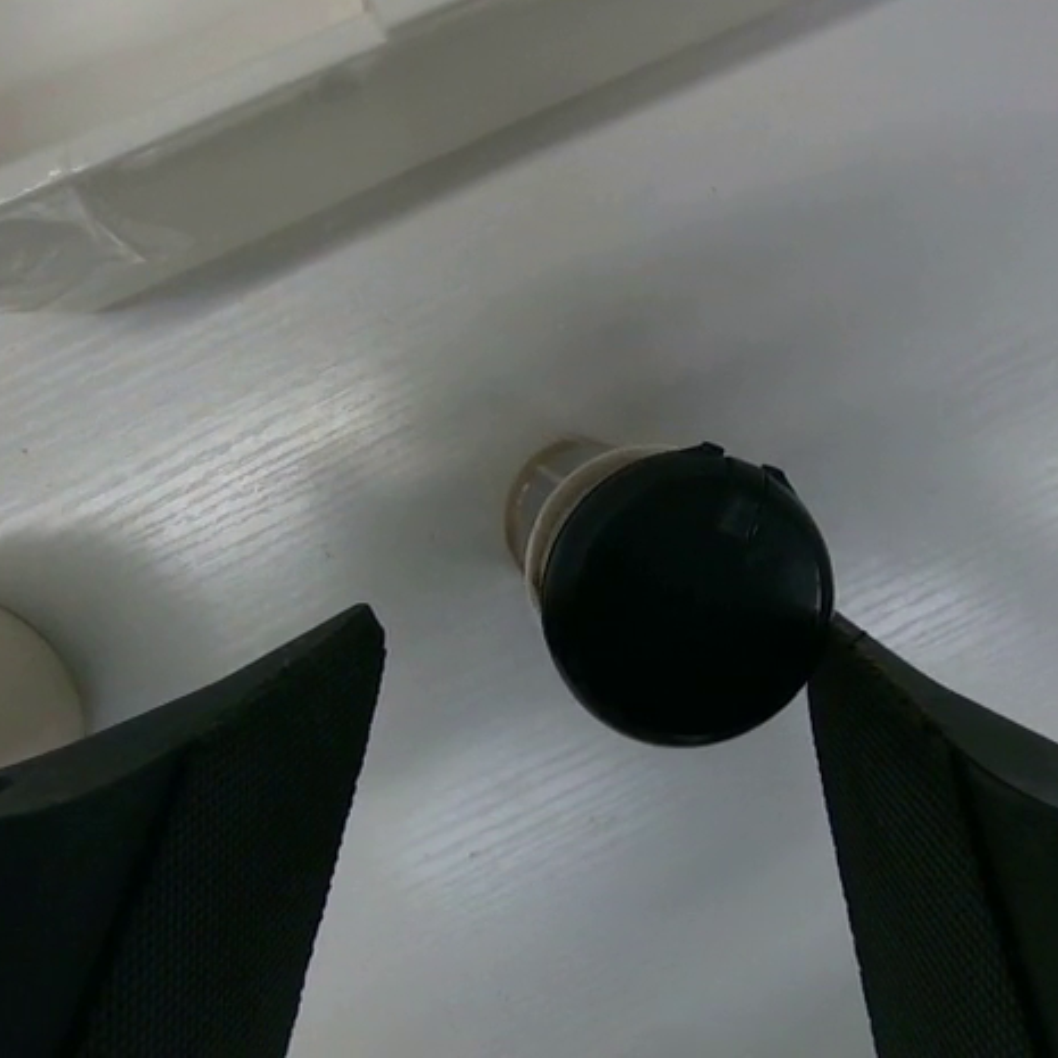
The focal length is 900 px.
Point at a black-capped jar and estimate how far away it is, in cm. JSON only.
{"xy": [681, 592], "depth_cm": 11.8}
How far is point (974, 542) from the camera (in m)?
0.242
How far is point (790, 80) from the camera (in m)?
0.218
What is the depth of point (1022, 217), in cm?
23.4
